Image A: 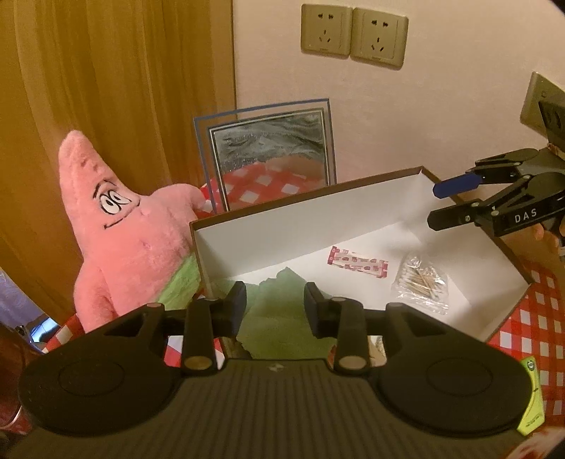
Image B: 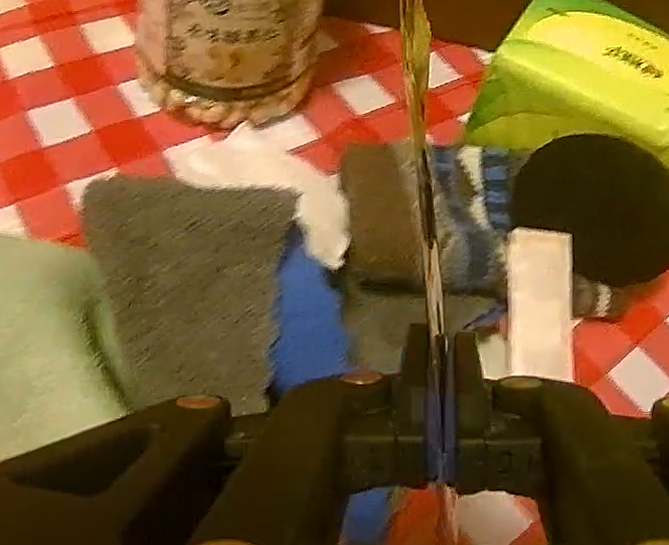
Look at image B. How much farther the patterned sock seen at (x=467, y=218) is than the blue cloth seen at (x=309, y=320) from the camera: 8.5 centimetres.
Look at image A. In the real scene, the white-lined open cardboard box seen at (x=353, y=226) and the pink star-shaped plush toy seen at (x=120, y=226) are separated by 30.8 centimetres, point to point.
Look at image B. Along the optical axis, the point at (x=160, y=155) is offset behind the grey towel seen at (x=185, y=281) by 12.7 centimetres.
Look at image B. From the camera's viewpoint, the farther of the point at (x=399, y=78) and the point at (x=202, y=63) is the point at (x=399, y=78).
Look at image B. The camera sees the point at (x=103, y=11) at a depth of 41.9 centimetres.
